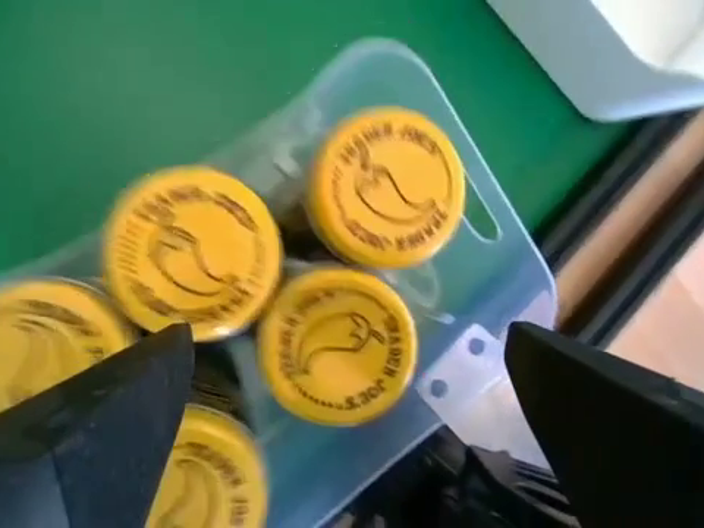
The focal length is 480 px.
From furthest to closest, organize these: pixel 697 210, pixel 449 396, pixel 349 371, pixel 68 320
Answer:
pixel 697 210, pixel 449 396, pixel 349 371, pixel 68 320

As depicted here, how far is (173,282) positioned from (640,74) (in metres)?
0.25

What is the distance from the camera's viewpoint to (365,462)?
24.8 cm

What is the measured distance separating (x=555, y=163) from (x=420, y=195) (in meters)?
0.18

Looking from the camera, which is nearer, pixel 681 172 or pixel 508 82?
pixel 508 82

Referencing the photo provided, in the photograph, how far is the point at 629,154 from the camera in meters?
0.30

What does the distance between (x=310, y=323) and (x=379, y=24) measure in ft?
0.63

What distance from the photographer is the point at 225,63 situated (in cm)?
23.6

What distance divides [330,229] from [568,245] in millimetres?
196

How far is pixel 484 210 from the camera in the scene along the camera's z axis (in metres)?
0.28

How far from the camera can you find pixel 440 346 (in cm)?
27.0

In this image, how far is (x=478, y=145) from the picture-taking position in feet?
0.91

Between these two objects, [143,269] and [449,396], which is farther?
[449,396]

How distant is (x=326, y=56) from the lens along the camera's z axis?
0.823ft

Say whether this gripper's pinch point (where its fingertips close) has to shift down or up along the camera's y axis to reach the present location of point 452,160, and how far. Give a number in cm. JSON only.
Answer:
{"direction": "up", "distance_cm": 5.0}

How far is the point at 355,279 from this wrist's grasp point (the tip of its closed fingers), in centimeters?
3.3

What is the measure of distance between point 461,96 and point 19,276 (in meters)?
0.25

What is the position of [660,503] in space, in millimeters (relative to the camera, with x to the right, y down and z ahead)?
(46, 36, 75)

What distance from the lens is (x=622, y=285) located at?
0.986 ft

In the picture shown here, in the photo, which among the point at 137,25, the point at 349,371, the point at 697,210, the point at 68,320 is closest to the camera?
the point at 68,320

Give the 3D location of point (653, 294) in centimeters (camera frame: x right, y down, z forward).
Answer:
(18.3, 1.8, 30.6)

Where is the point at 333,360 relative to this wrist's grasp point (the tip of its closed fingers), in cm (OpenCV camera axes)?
(-0.7, 0.9, 3.0)

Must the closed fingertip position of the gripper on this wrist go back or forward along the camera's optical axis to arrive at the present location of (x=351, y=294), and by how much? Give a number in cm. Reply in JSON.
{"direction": "forward", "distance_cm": 3.0}

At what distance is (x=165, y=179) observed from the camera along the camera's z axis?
0.13 meters

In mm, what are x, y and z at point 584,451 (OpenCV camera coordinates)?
(43, 35, 91)

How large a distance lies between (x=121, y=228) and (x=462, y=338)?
200mm

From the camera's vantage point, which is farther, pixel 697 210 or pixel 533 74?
pixel 697 210
